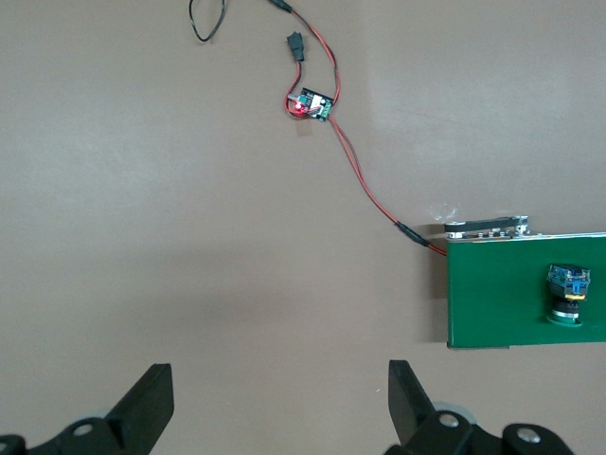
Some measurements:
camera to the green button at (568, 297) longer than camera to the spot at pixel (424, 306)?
no
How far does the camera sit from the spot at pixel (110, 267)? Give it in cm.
Somewhere near 59.8 cm.
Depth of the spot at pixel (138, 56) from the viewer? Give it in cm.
Depth: 55.0 cm.
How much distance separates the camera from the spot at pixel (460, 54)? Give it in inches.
Estimated at 20.6 in.
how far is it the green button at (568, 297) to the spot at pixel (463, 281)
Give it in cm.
approx 12.9 cm
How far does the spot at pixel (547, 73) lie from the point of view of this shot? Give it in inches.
That's 20.4 in.
